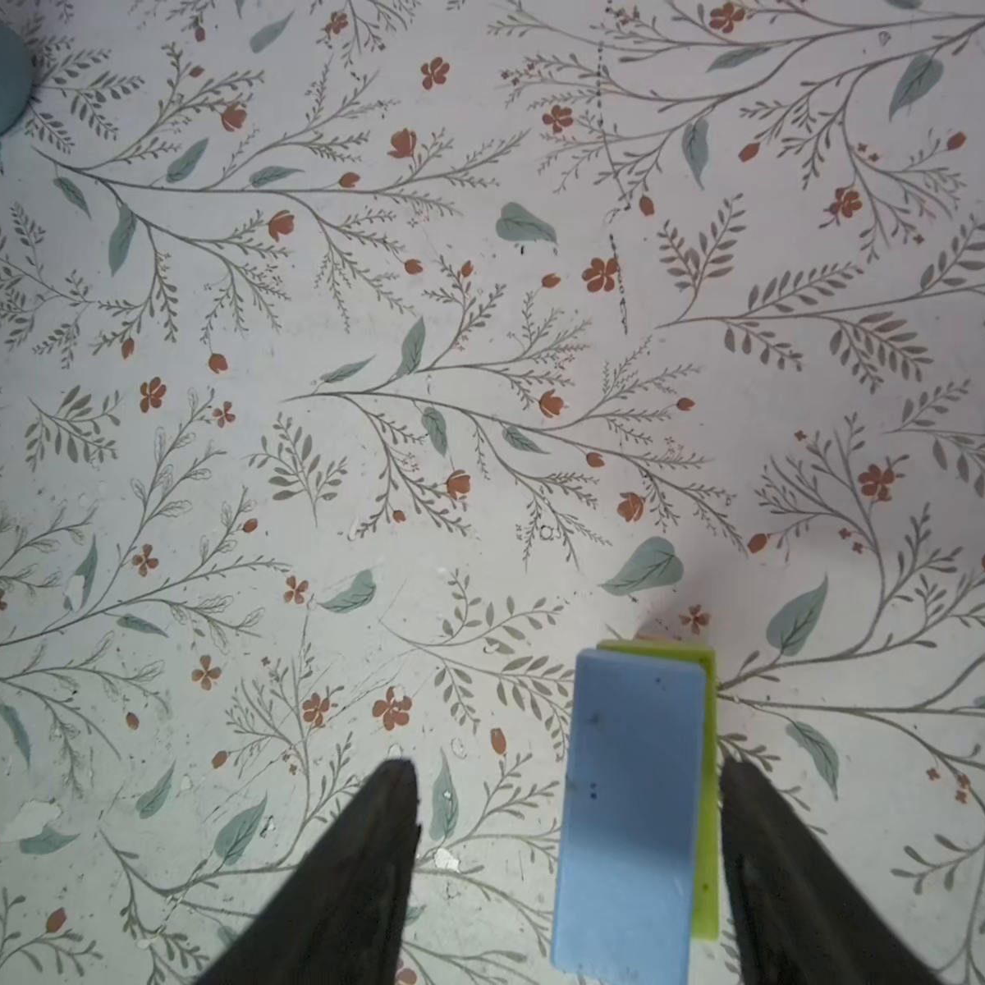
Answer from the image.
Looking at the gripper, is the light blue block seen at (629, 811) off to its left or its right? right
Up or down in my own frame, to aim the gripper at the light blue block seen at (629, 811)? down
